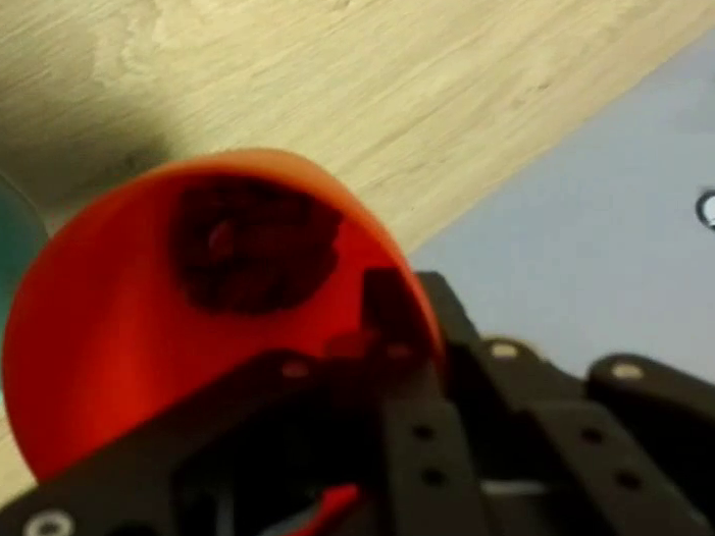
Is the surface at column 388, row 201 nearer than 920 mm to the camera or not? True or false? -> True.
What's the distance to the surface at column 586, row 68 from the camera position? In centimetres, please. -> 58.8 cm.
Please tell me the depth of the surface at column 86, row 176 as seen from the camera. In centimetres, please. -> 30.4 cm.
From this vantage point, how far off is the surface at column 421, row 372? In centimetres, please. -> 12.5 cm.
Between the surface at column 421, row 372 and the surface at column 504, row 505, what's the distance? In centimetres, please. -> 3.1 cm.
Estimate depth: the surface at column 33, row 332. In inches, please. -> 5.9 in.
